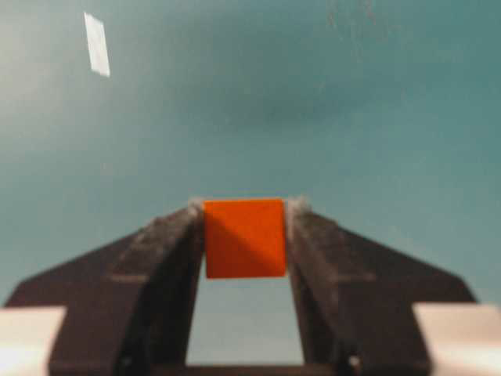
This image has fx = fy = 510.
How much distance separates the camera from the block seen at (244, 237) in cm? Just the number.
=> 15.4
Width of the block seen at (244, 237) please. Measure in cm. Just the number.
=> 2.4
